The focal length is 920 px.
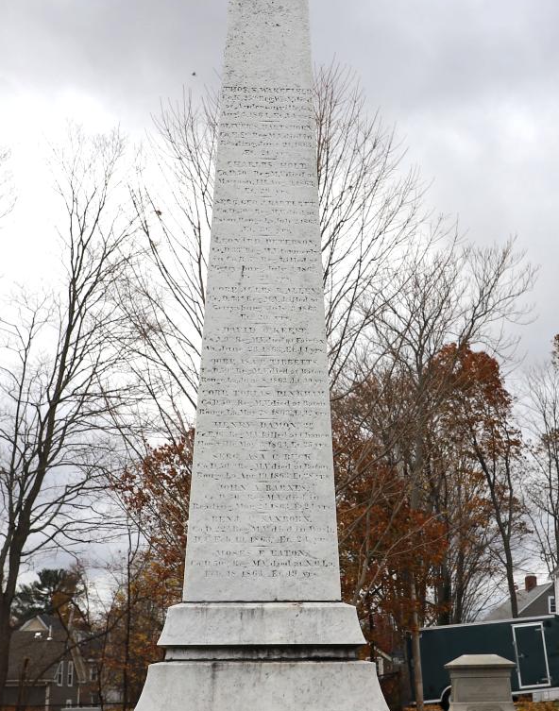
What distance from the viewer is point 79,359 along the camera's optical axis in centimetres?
2662

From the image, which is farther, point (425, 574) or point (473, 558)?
point (473, 558)

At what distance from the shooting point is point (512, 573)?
34.0 meters

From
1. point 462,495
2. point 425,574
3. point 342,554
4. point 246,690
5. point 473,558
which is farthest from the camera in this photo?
point 473,558

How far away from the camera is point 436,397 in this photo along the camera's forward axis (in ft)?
56.7

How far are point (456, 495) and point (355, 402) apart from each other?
12199 mm

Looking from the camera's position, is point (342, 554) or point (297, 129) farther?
point (342, 554)

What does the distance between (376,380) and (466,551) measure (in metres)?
16.2

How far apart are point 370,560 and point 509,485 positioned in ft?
58.5

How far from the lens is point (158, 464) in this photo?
1717cm

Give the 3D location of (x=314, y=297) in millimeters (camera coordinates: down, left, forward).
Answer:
(-340, -214, 5525)

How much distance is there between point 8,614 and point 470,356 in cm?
1484

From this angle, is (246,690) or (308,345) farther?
(308,345)

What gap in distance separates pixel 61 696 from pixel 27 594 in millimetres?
7625

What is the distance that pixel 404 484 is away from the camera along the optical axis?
62.8ft

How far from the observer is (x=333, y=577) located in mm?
4858

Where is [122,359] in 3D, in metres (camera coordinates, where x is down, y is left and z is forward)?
(0.12, 4.03, 23.77)

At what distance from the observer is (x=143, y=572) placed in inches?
1127

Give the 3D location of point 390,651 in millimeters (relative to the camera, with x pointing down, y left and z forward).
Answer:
(9816, -3672, 29588)

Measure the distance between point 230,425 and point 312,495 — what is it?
0.61 m

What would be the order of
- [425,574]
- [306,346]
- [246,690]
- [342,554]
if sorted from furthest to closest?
[425,574] → [342,554] → [306,346] → [246,690]

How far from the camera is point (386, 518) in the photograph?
20.0m

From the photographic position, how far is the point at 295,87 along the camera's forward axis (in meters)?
6.15
